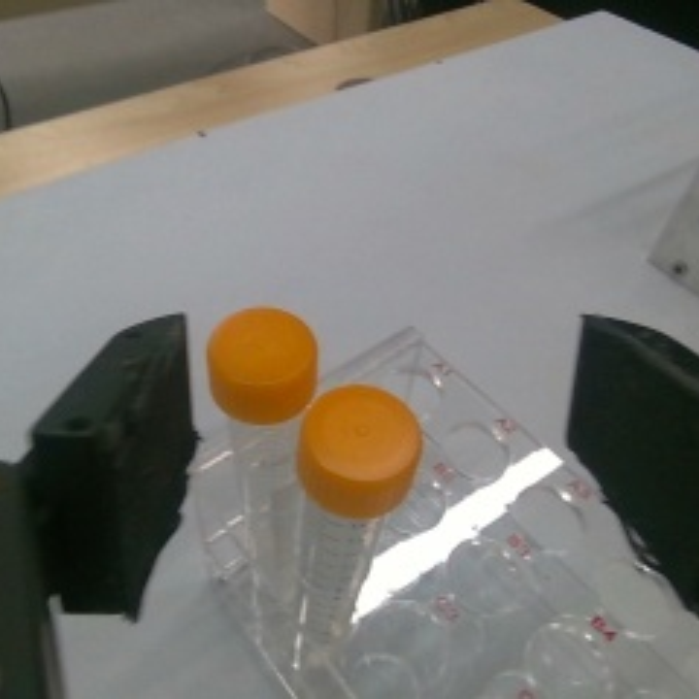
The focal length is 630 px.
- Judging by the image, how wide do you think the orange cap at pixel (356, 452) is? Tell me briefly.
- Roughly 1.9 centimeters.
